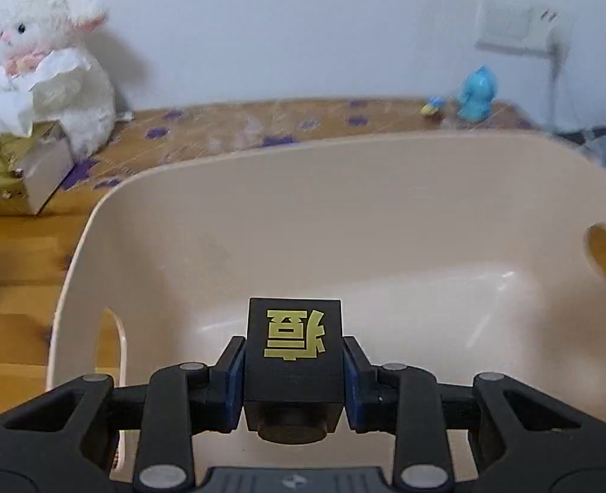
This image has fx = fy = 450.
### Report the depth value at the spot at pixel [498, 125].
approx. 21.6 inches

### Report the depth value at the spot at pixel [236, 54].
approx. 21.5 inches

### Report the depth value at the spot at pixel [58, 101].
approx. 16.4 inches

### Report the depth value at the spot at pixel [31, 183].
approx. 15.0 inches

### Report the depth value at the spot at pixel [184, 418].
approx. 3.1 inches

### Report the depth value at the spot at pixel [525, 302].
approx. 11.8 inches

